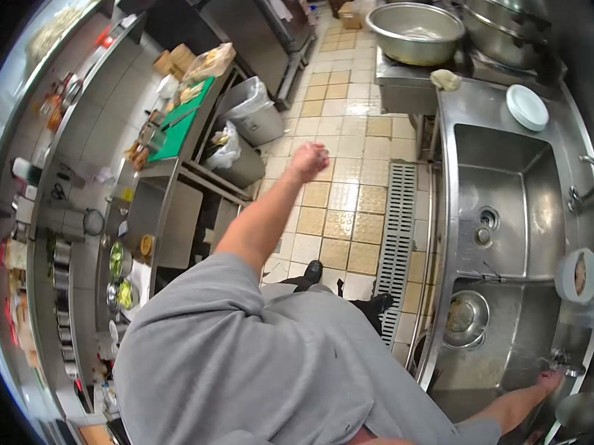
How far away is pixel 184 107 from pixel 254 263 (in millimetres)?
1464

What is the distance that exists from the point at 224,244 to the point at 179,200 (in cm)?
106.1

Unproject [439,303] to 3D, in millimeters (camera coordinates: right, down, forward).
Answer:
(394, 229, 519)

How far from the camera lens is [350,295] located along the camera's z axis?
1529 mm

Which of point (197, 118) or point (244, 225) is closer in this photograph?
point (244, 225)

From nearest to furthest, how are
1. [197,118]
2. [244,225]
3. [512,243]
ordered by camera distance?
[244,225], [512,243], [197,118]

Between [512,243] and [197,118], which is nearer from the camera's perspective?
[512,243]

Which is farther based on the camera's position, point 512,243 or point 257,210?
point 512,243

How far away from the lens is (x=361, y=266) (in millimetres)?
1536

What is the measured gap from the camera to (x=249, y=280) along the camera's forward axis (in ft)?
0.903

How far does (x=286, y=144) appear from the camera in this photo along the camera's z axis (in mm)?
2102

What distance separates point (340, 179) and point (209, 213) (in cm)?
104.2

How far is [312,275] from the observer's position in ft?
5.412

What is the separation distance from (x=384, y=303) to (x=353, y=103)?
1.793m

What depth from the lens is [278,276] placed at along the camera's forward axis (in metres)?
1.750

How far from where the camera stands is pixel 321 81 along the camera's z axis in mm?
2214

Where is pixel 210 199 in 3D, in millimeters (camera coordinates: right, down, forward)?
(-635, -168, 1590)

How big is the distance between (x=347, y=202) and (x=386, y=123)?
81.7 centimetres

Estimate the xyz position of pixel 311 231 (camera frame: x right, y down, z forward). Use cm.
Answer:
(11.3, 6.5, 173.8)

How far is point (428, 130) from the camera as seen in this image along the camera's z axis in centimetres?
128.0

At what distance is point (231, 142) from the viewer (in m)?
1.508

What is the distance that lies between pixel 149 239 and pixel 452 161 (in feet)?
6.101

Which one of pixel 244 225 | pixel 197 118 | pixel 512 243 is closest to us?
pixel 244 225
